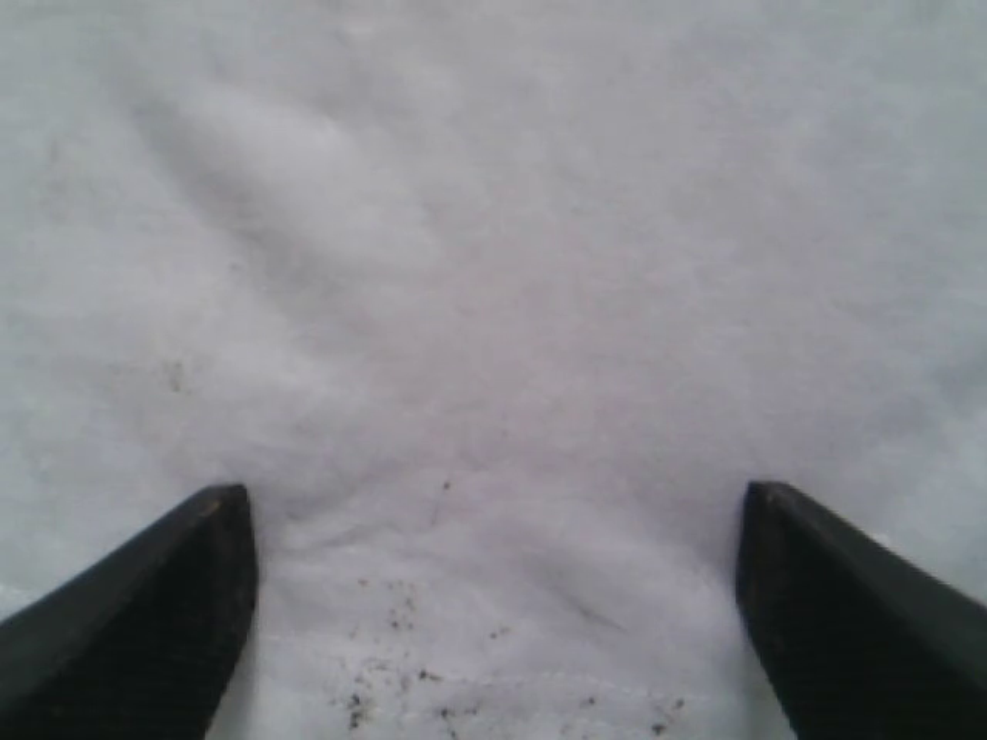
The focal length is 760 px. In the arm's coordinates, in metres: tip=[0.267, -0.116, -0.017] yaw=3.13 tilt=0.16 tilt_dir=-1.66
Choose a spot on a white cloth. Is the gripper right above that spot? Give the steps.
White cloth: at (491, 281)
Where the gripper would land: (500, 537)
Offset right in the image ≈ -0.001 m
Offset up in the image ≈ 0.041 m
Image right, in the arm's axes = (cos(yaw), sin(yaw)) = (cos(3.13), sin(3.13)) = (-1.000, 0.012)
Image up, in the arm's axes = (-sin(yaw), cos(yaw)) = (-0.012, -1.000)
Move = offset right × image right + offset up × image up = -0.001 × (-1.000, 0.012) + 0.041 × (-0.012, -1.000) = (0.001, -0.041) m
New position = tip + move = (0.267, -0.116) + (0.001, -0.041) = (0.268, -0.157) m
Length of the move = √(0.001² + (-0.041)²) = 0.041 m
Lined up (within 0.02 m)? 0.041 ≥ 0.02, so no
